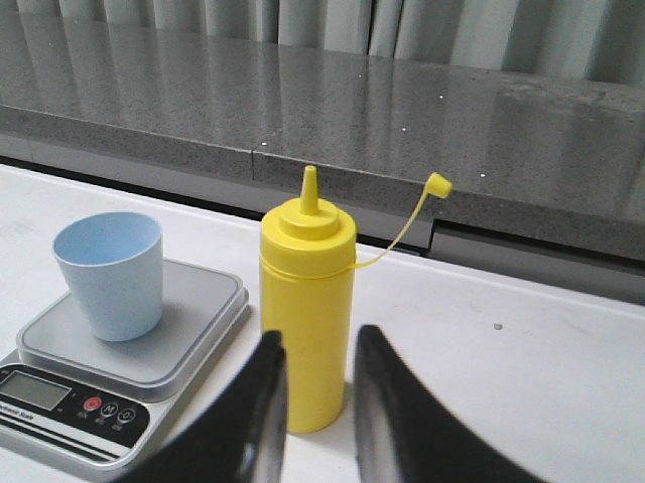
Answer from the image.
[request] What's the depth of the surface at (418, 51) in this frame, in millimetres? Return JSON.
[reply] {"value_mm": 1083}
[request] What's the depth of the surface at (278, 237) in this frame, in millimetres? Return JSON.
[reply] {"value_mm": 294}
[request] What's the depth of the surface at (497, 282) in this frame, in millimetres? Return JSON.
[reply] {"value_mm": 545}
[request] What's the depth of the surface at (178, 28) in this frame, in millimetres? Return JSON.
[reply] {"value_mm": 1242}
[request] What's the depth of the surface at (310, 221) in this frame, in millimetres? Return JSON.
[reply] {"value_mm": 297}
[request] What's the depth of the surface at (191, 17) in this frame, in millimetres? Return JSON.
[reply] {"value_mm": 1223}
